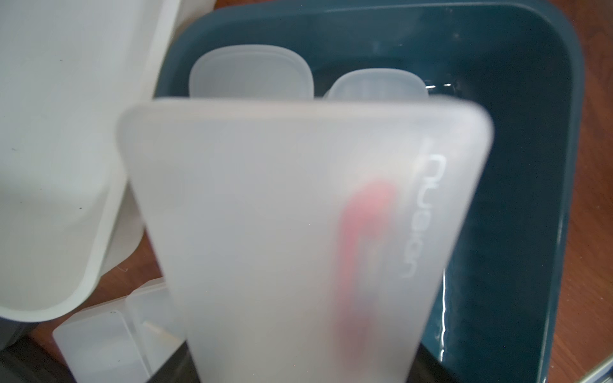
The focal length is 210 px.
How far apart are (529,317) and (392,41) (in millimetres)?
211

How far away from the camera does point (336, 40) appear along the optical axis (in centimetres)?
13.5

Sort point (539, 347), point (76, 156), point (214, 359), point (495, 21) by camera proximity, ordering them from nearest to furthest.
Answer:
1. point (214, 359)
2. point (495, 21)
3. point (539, 347)
4. point (76, 156)

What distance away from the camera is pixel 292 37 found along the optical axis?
131 mm

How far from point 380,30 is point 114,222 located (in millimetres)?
199

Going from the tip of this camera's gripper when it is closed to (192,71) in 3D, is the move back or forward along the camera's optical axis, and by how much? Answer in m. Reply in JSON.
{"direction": "forward", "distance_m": 0.035}

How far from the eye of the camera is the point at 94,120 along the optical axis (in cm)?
19.0

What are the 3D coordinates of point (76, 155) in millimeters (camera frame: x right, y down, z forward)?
(-204, -34, 193)

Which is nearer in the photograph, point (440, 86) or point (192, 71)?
point (192, 71)

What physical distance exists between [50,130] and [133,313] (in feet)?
0.570

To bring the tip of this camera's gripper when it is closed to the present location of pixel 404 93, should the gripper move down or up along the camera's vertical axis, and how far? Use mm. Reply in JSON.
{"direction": "up", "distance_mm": 122}

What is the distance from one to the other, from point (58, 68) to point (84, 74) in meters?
0.022

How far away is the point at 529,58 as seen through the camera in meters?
0.131

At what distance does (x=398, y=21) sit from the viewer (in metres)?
0.121

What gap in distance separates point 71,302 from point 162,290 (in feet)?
0.212

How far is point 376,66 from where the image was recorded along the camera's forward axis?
161 millimetres

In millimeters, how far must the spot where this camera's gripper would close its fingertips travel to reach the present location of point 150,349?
216

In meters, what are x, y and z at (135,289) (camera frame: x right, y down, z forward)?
(-0.171, 0.090, 0.219)

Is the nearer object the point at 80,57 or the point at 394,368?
the point at 394,368

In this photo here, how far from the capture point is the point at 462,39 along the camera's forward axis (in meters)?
0.136

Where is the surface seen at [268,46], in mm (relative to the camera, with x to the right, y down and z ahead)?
(-20, -84, 130)

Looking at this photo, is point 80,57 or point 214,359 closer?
point 214,359

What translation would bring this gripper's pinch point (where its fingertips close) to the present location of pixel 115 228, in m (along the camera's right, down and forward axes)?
(-0.124, -0.030, 0.046)

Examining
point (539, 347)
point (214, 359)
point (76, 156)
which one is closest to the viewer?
point (214, 359)

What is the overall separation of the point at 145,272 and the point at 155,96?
17.2 centimetres

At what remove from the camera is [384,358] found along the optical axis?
6.8 cm

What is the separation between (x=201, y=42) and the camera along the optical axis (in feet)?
0.402
